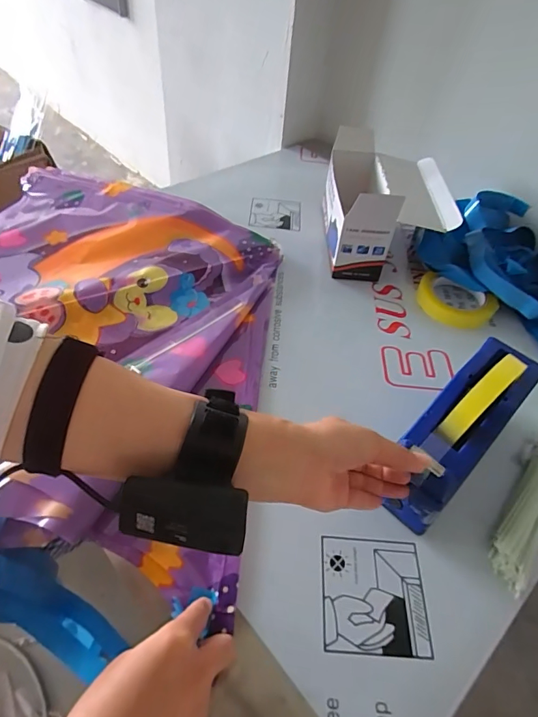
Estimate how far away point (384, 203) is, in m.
0.62
